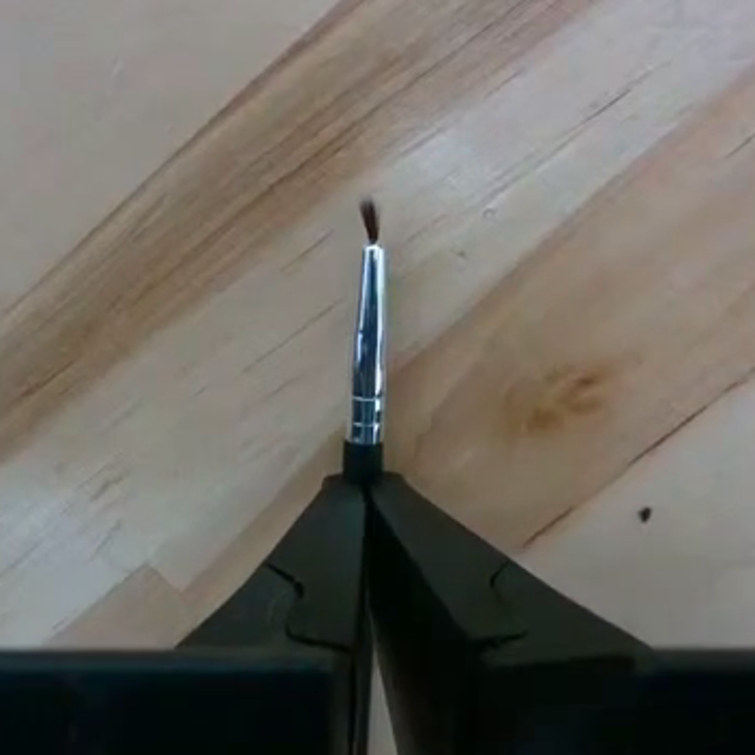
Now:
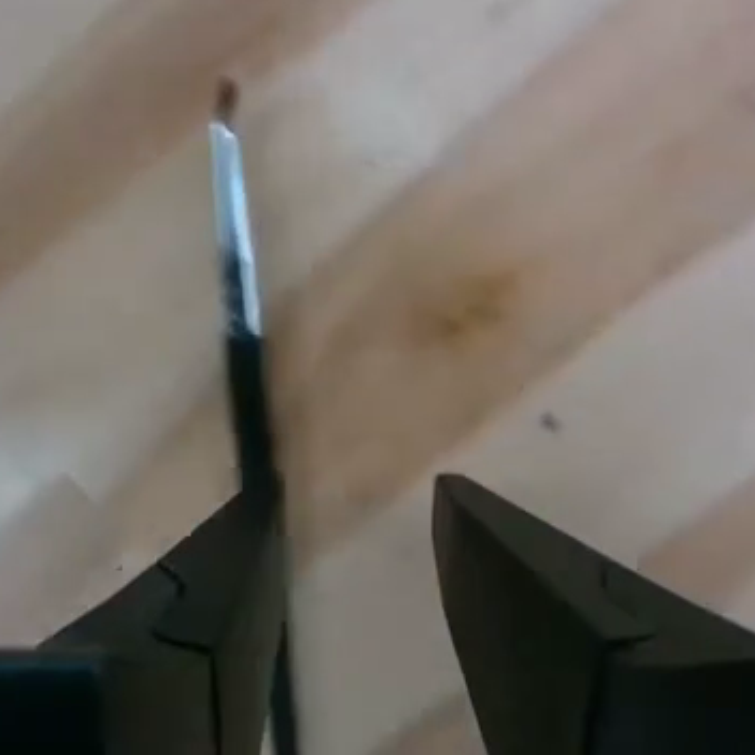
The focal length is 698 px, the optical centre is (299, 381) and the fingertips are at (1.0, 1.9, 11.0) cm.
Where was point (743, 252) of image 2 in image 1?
out of view
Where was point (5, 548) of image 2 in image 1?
[84, 635]
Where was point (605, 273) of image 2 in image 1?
[704, 364]
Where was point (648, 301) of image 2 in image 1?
[747, 395]
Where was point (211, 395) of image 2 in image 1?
[296, 491]
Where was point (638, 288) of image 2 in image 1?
[738, 379]
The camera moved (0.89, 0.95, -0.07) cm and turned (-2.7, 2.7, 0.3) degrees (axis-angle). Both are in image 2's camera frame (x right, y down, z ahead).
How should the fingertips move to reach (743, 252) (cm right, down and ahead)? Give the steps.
Match in image 1: out of view, so can't triangulate
Depth by eye ≈ 11.4 cm
Right of the camera = (x − centre x) × depth / focal length = (743 − 299) × 11.4 / 698 = 7.3 cm
Down from the camera = (y − centre y) × depth / focal length = (252 − 381) × 11.4 / 698 = -2.1 cm
From the fingertips = (right, down, depth) − fingertips = (7.3, -2.1, 11.4) − (1.0, 1.9, 11.0) = (6.3, -4.0, 0.4) cm
Would the fingertips close on that exact spot? no
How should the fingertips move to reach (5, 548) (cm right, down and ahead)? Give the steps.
Match in image 1: (84, 635)
Lens distortion: small
Corrected for the turn = (84, 635) rotated by (2.7, -2.7, -0.3) degrees = (52, 603)
Shift in y = 603 − 548 = 55 px
Pixels from centre = 603 − 381 = 222 px
Depth = (focal length × move down − pixels from centre × move ahead) / shift = (698 × 0.95 − 222 × (-0.07)) / 55 = (663.1 − (-15.54)) / 55 = 678.64 / 55 = 12.3 cm
Right of the camera = (x − centre x) × depth / focal length = (5 − 299) × 12.3 / 698 = -5.2 cm
Down from the camera = (y − centre y) × depth / focal length = (548 − 381) × 12.3 / 698 = 2.9 cm
From the fingertips = (right, down, depth) − fingertips = (-5.2, 2.9, 12.3) − (1.0, 1.9, 11.0) = (-6.2, 1.0, 1.3) cm
Would the fingertips close on that exact spot? no
